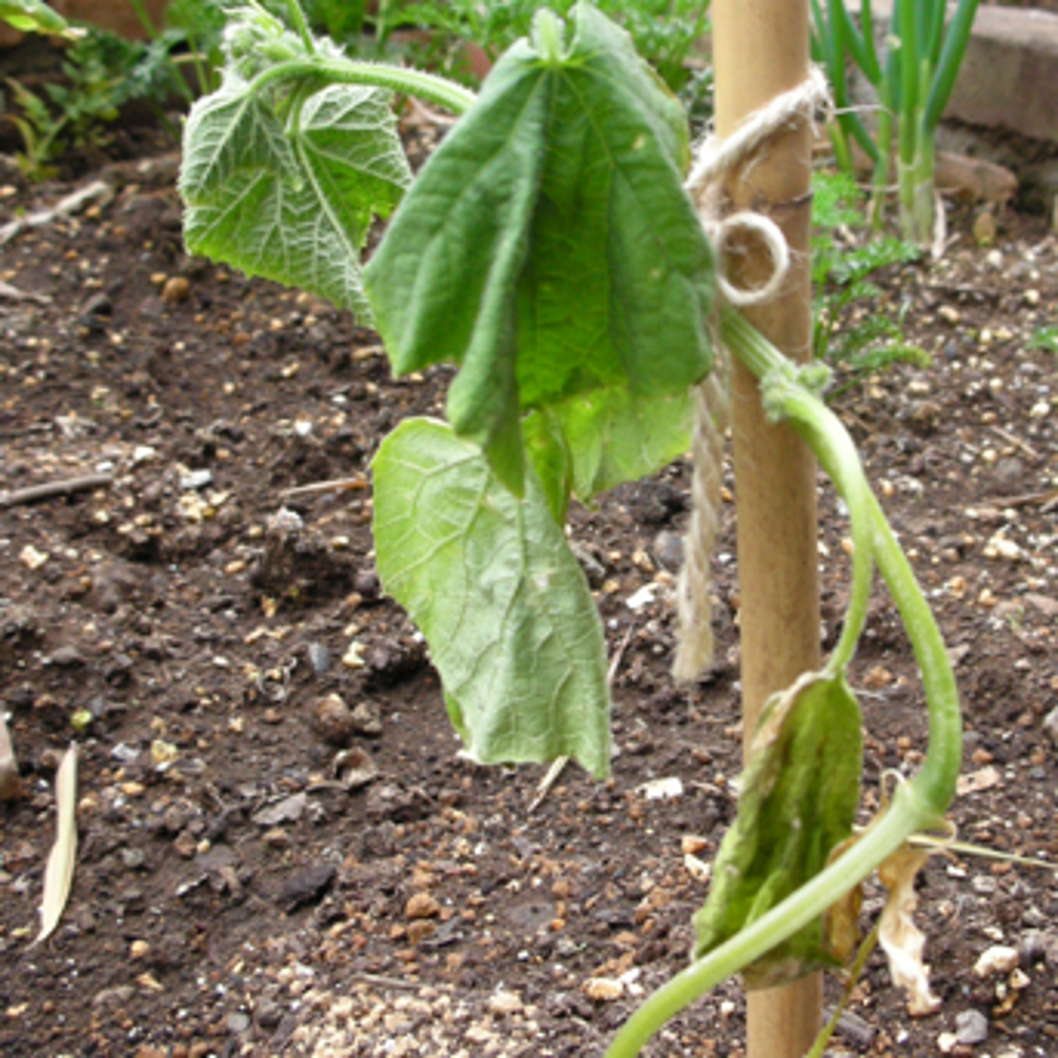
> How far does the yellowing leaf at pixel (788,822) extend at its longest? Use meters. Tell me briefly.
Roughly 0.050m at its longest.
> Determine the length of the knot of twine. Use meters. Tell me briefly.
Maybe 0.102m.
> How long would the wilted leaf at pixel (491,599) be if I held it up to a ruler? Use meters. Tell me briefly.
About 0.072m, I think.
> Length of the green cucumber leaf at pixel (550,245)? Use meters. Tell me briefly.
I'd guess 0.068m.
